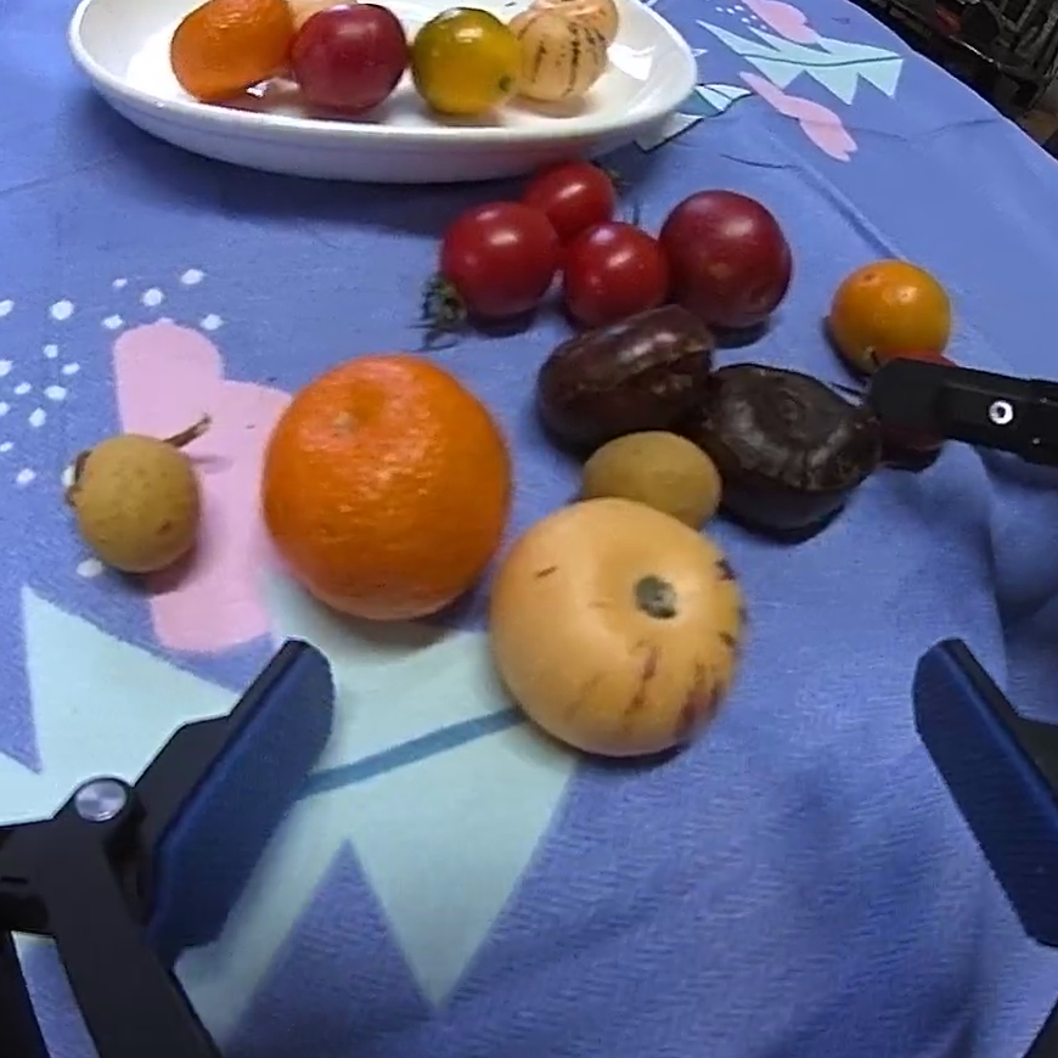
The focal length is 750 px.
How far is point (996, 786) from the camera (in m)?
0.082
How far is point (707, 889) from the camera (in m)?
0.112
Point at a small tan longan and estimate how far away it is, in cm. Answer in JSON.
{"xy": [135, 499], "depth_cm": 11.0}
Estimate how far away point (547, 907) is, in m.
0.104
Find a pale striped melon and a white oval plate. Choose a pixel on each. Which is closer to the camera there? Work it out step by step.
Pale striped melon: at (615, 620), depth ~ 11.4 cm
White oval plate: at (135, 62), depth ~ 21.2 cm
Depths: 11.4 < 21.2
Answer: pale striped melon
